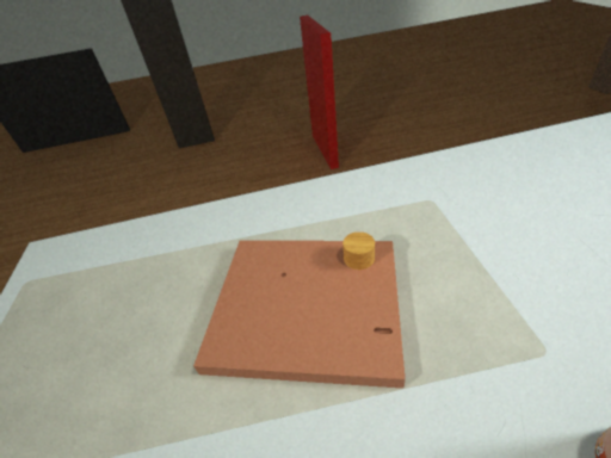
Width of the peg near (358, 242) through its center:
3.8 cm
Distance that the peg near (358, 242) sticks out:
2.8 cm
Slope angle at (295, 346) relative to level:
0°
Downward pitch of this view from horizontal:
41°
